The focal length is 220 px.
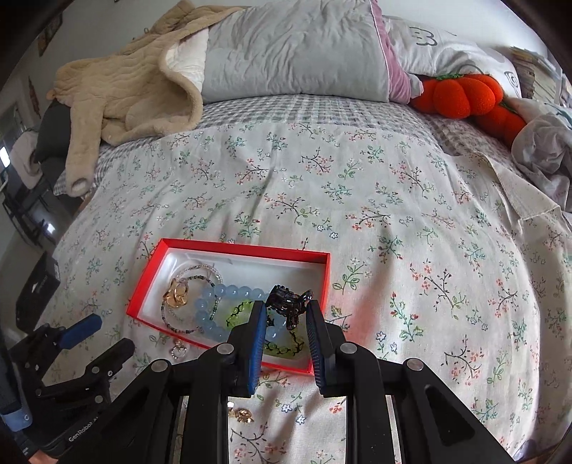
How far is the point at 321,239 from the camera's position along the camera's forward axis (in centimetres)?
25.1

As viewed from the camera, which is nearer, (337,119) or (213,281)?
(213,281)

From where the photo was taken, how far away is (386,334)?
0.572ft

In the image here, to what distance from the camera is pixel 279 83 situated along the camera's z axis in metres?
0.507

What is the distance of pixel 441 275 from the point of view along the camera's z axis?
20.8 cm

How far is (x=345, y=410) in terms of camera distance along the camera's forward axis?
5.91 inches

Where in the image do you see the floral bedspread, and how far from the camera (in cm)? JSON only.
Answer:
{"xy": [393, 221], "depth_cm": 25.5}

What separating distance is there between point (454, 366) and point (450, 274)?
0.351 feet

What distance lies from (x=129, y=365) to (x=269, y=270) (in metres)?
0.206

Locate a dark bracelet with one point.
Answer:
(290, 303)

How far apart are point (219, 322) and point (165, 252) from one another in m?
0.108

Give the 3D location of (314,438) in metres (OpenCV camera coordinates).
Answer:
(0.024, 0.159, 0.135)

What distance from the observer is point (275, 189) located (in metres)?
0.320

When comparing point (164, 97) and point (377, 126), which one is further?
point (164, 97)

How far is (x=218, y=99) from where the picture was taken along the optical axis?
1.905ft

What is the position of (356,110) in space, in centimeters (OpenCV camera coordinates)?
(17.0, -34.8, 44.2)

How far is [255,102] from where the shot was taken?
0.527 m

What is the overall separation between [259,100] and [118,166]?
1.523ft

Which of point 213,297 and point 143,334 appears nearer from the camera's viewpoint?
point 213,297
